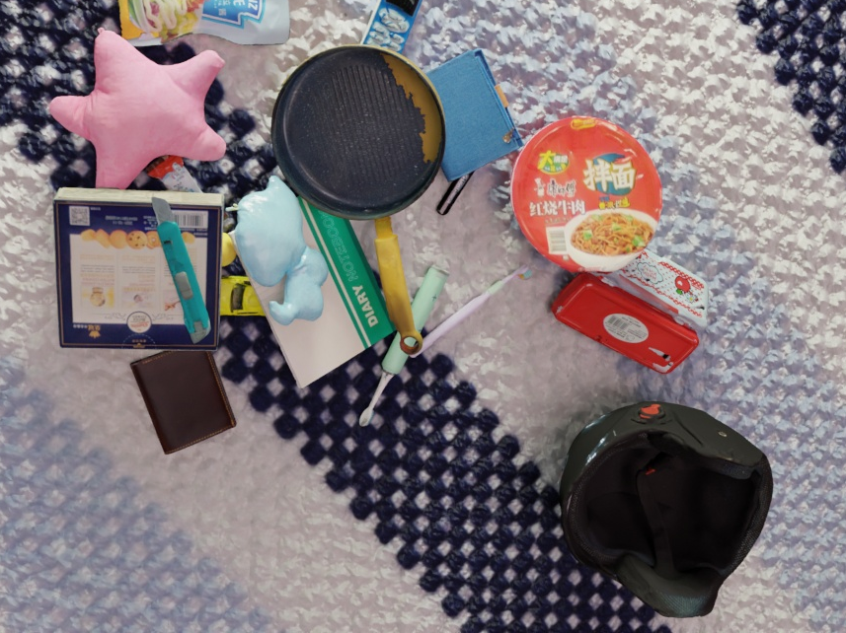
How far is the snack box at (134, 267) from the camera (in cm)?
101.3
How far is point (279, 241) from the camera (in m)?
1.004
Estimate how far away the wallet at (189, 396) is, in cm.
109.1
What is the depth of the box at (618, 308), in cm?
117.8
